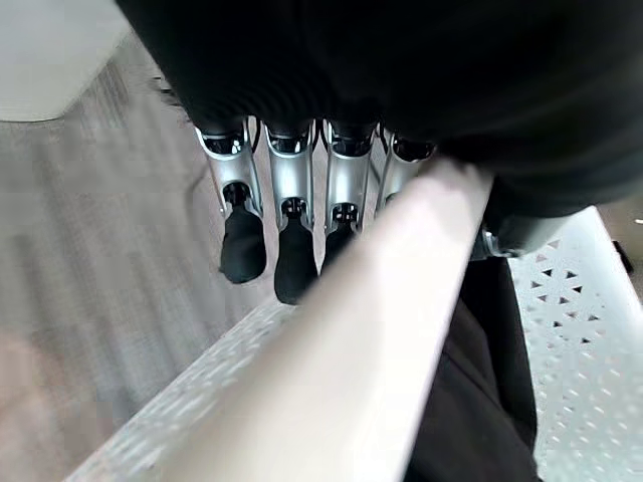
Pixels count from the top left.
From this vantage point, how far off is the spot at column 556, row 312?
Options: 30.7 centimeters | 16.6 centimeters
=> 16.6 centimeters
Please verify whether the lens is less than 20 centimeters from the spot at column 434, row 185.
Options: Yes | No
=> Yes
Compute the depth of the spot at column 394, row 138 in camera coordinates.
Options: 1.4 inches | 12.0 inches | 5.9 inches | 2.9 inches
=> 2.9 inches
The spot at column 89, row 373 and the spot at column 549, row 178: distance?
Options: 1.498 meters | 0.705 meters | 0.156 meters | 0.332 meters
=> 0.705 meters
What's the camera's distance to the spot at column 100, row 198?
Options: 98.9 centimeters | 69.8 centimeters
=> 69.8 centimeters
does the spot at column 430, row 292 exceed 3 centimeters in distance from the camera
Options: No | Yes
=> Yes
